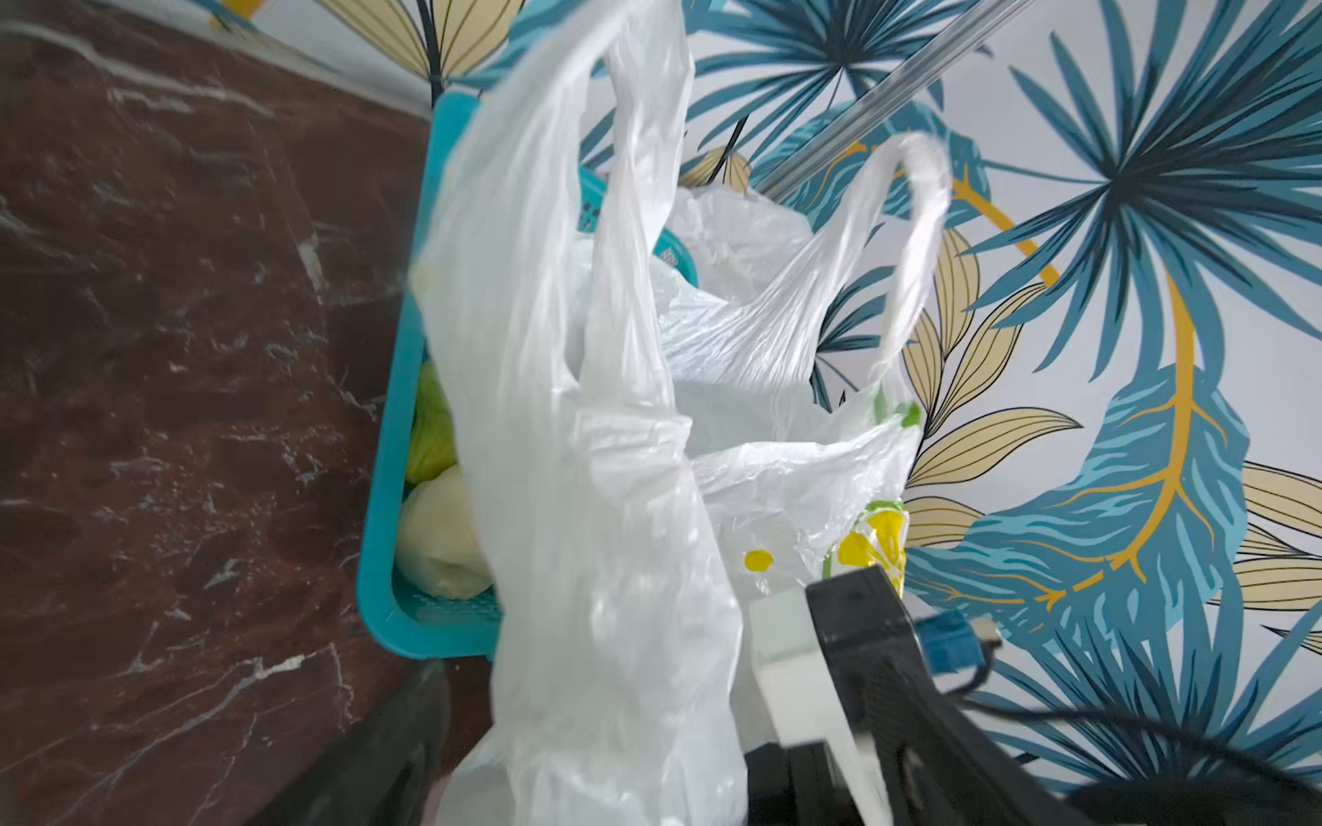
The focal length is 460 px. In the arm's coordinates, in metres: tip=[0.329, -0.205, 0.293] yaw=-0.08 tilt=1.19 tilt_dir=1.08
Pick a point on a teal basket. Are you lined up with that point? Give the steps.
Teal basket: pixel (424, 626)
Going straight down, the gripper lands at: (319, 701)
Gap right in the picture ~ 0.010 m
Gap up in the picture ~ 0.027 m
Picture right, in the arm's axes = (cos(yaw), sin(yaw)) = (cos(-0.08), sin(-0.08)) = (0.997, -0.080)
Picture up, in the arm's axes = (-sin(yaw), cos(yaw)) = (0.080, 0.997)
Move = gap right * picture right + gap up * picture up = 0.010 * (0.997, -0.080) + 0.027 * (0.080, 0.997) = (0.012, 0.026) m
Target = tip + move = (0.329, -0.205) + (0.012, 0.026) = (0.341, -0.179) m
Distance to move = sqrt(0.012**2 + 0.026**2) = 0.029 m
Lined up (within 0.02 m)? 0.029 >= 0.02, so no
